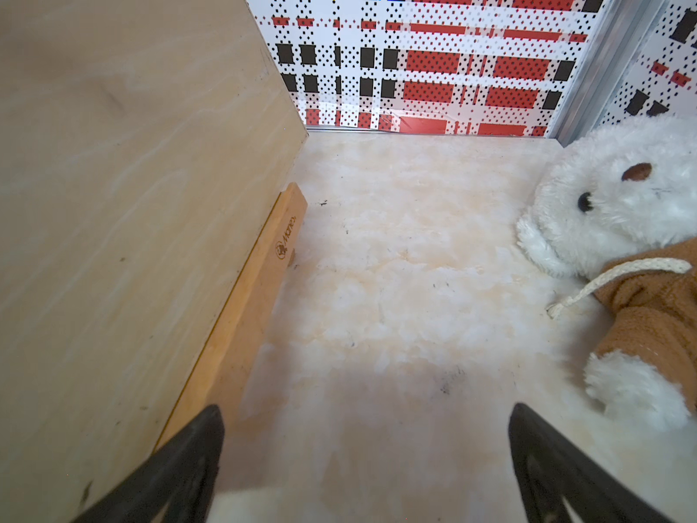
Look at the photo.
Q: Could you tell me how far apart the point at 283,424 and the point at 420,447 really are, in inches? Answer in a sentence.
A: Between the point at 283,424 and the point at 420,447, the distance is 3.0 inches.
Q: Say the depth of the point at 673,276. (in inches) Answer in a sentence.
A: Measured from the camera, the point at 673,276 is 6.3 inches away.
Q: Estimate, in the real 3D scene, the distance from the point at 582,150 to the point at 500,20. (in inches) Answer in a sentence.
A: The point at 582,150 and the point at 500,20 sit about 9.3 inches from each other.
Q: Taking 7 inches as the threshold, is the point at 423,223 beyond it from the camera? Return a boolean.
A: True
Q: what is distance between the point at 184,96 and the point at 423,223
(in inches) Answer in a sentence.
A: The actual distance between the point at 184,96 and the point at 423,223 is close to 7.9 inches.
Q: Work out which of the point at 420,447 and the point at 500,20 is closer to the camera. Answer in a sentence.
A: Looking at the point at 420,447 and the point at 500,20, the camera sits closer to the point at 420,447.
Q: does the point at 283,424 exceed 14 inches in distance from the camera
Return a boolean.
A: False
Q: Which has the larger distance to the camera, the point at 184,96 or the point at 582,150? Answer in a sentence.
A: Of the point at 184,96 and the point at 582,150, the one farther from the camera is the point at 582,150.
